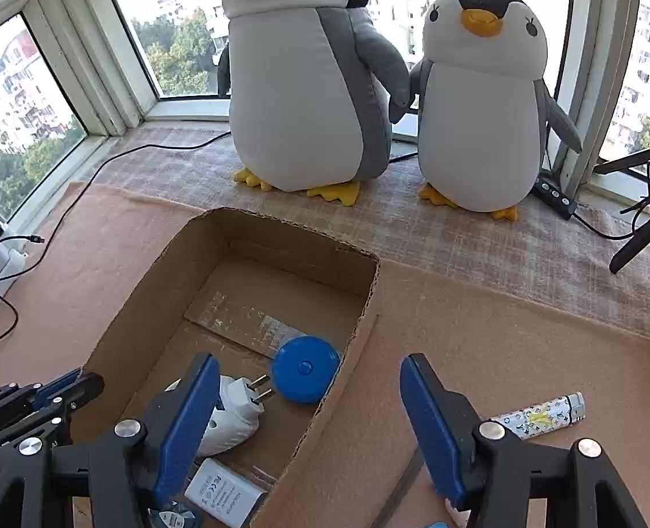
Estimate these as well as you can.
Question: What distance is the blue disc at pixel (306, 369) from the camera at? Tell me briefly.
Answer: The camera is 24 centimeters from the blue disc at pixel (306, 369).

Question: is the flat white adapter at pixel (224, 494) nearer to camera compared to the surface at (191, 84)
(Y/N)
Answer: Y.

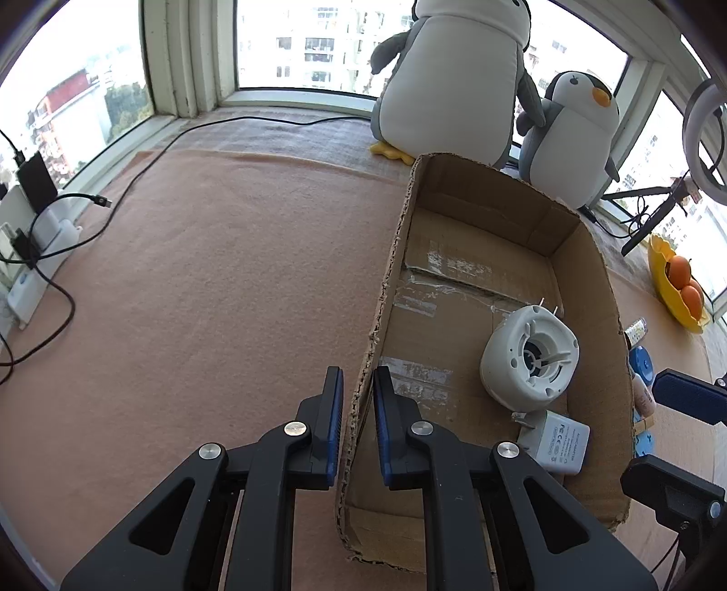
Question: What distance is the white power adapter at pixel (557, 441) from the camera at? Tell me briefly.
Answer: The camera is 12 centimeters from the white power adapter at pixel (557, 441).

Question: is the open cardboard box at pixel (491, 200) nearer to camera compared to the surface at (496, 407)
(Y/N)
Answer: N.

